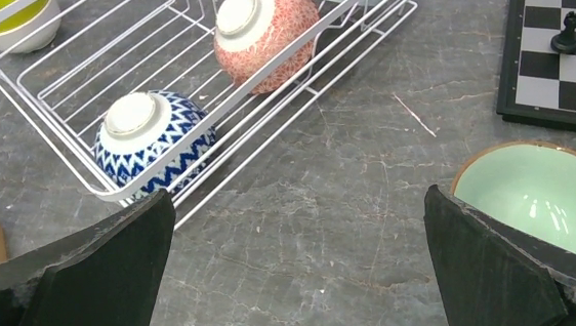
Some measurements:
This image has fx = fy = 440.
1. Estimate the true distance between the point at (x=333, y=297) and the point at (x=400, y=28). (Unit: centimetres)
32.1 centimetres.
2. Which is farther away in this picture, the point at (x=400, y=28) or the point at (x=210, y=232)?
The point at (x=400, y=28).
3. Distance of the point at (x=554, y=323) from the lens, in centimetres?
7.2 centimetres.
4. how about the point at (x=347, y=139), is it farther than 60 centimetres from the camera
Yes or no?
No.
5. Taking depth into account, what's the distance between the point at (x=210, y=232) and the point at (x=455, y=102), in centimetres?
26.8 centimetres.
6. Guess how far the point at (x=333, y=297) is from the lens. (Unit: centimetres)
35.0 centimetres.
